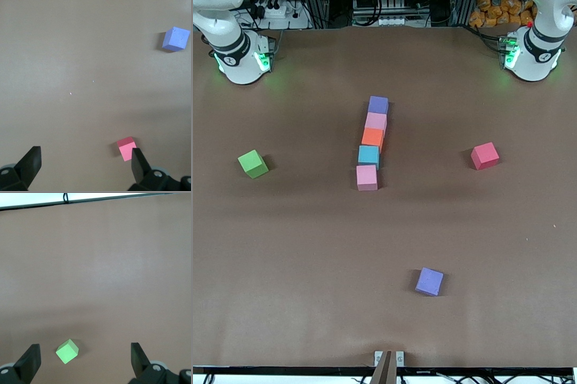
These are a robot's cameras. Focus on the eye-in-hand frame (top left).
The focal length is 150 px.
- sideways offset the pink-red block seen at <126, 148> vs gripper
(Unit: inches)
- 4.8 inches to the right.
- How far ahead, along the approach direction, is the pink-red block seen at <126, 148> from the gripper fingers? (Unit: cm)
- 38.8 centimeters.
